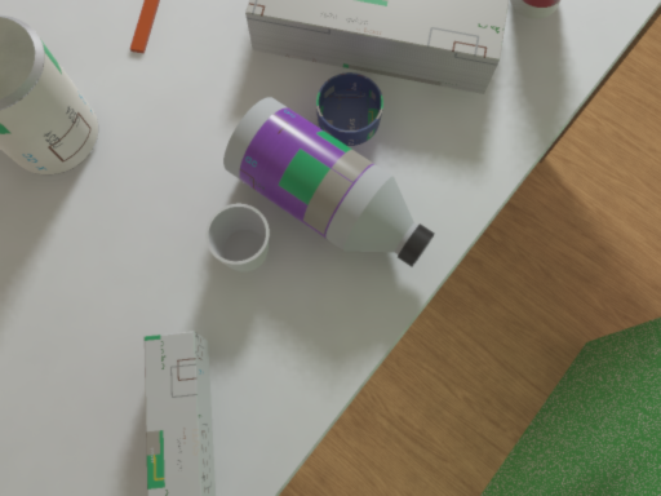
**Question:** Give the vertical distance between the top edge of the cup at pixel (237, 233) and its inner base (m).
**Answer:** 0.040m.

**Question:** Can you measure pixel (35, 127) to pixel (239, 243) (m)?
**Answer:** 0.165m.

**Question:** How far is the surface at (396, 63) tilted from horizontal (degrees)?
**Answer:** 90°.

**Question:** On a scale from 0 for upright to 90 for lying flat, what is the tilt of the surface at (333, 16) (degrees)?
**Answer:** 90°.

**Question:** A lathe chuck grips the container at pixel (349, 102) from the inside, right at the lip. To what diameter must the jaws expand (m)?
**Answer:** 0.050m.

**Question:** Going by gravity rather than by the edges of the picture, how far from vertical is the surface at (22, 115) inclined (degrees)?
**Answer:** 0°.

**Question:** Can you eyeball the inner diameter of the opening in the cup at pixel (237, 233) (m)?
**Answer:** 0.041m.

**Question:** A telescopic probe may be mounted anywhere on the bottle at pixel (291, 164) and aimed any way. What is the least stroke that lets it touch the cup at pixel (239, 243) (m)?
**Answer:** 0.015m.

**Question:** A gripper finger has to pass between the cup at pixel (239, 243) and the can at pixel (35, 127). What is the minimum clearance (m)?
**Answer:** 0.128m.

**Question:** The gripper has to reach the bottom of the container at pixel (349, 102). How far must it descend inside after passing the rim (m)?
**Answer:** 0.022m.

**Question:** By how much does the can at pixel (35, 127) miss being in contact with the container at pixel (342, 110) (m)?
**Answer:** 0.179m.

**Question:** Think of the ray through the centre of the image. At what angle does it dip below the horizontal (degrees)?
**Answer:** 74°.

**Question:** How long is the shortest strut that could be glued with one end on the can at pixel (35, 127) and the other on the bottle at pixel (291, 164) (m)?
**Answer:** 0.116m.

